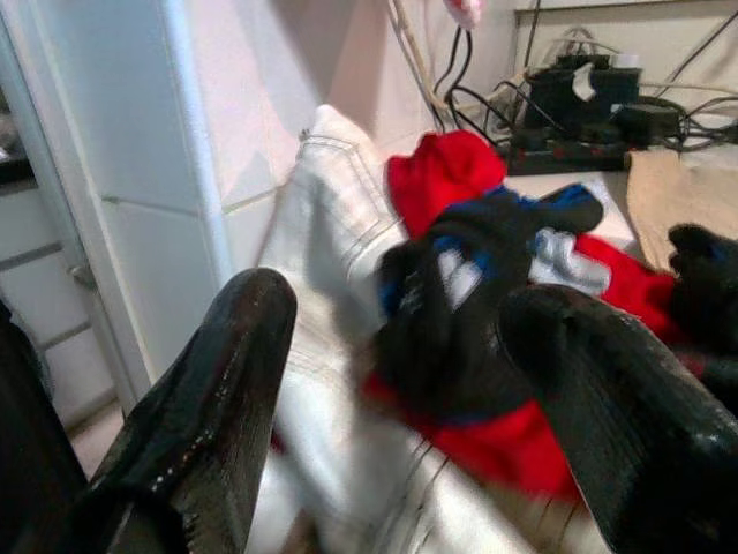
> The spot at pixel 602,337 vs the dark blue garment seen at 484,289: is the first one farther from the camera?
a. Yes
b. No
b
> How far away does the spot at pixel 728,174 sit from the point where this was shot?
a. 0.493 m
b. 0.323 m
a
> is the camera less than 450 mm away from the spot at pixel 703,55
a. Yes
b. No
b
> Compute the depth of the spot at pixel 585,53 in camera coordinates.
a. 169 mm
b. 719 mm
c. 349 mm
b
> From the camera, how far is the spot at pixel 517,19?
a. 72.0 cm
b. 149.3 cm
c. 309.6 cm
a
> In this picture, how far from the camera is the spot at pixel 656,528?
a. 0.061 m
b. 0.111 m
a
